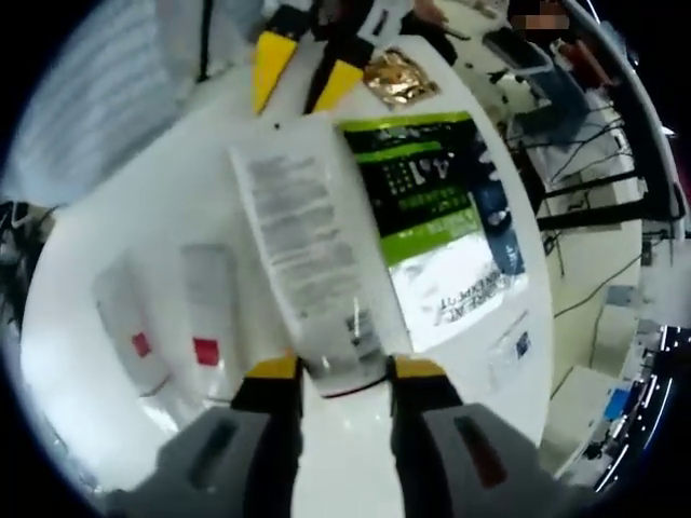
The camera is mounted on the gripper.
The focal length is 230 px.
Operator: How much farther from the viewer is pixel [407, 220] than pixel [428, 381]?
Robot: Roughly 6 cm farther from the camera.
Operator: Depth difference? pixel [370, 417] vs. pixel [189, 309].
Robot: Close to 4 cm.
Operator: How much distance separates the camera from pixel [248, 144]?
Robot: Pixel [248, 144] sits about 11 cm away.
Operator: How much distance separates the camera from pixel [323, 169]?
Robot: 11 cm from the camera.
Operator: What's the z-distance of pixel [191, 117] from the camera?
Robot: About 11 cm from the camera.
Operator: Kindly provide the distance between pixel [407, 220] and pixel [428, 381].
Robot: approx 9 cm
